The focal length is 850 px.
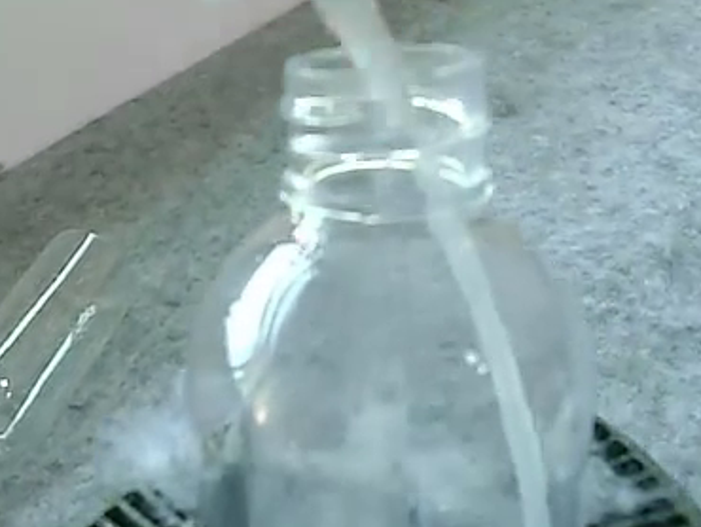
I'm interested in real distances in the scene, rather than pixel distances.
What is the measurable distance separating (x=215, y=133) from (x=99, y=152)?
0.07 meters

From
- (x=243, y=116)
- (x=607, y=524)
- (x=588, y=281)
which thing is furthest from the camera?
(x=243, y=116)

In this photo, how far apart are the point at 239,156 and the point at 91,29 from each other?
0.13 m

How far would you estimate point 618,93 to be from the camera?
40.8cm

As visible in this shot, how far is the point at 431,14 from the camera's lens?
524mm

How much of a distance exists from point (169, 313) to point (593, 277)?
161 mm

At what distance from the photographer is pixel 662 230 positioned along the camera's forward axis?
0.32 m

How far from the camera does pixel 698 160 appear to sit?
0.35 metres

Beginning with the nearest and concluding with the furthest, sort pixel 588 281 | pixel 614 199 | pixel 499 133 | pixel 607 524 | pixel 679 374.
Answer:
pixel 607 524 < pixel 679 374 < pixel 588 281 < pixel 614 199 < pixel 499 133

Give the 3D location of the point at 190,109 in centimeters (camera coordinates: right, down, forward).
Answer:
(-9.1, -8.8, 48.5)

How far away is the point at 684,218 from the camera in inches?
12.86

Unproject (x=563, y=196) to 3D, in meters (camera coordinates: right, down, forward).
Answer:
(0.084, -0.026, 0.352)

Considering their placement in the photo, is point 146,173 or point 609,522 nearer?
point 609,522

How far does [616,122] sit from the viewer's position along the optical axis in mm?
389

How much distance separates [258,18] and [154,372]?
12.32 inches

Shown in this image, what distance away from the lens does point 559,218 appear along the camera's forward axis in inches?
13.41

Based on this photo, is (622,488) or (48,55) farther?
(48,55)

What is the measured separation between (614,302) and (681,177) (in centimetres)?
7.8

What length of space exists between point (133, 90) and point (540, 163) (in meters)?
0.26

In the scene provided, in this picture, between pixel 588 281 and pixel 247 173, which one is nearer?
pixel 588 281

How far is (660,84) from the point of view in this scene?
0.41m

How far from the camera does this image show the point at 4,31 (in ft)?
1.46

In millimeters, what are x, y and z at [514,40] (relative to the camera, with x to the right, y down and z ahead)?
(87, -118, 474)
